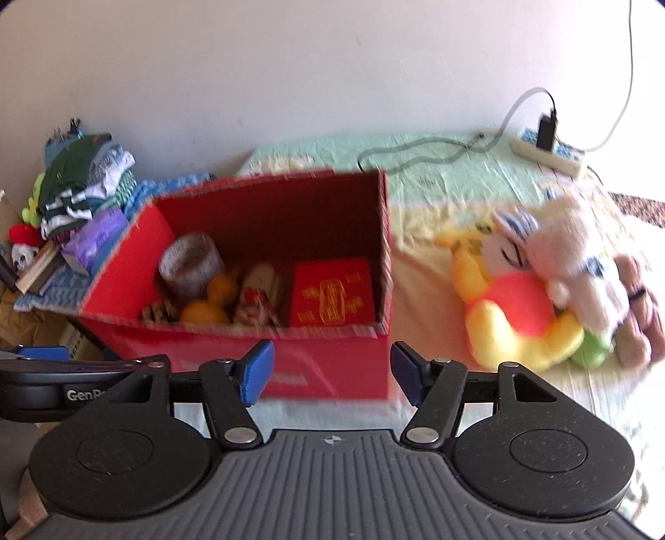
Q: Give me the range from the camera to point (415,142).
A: Roughly 23.0 in
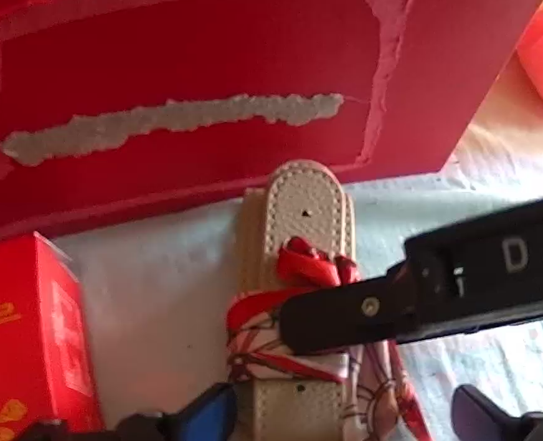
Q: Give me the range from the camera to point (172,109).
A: Roughly 5.7 in
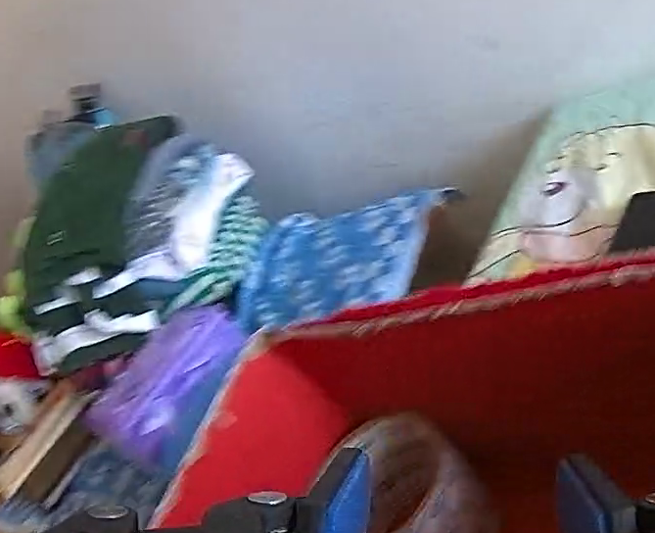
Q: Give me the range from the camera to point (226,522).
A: Roughly 3.4 in
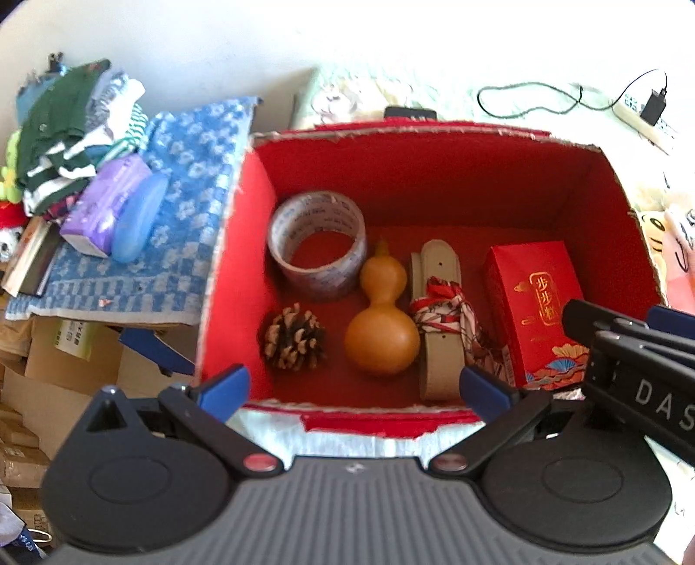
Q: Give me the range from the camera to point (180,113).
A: Roughly 20.6 in
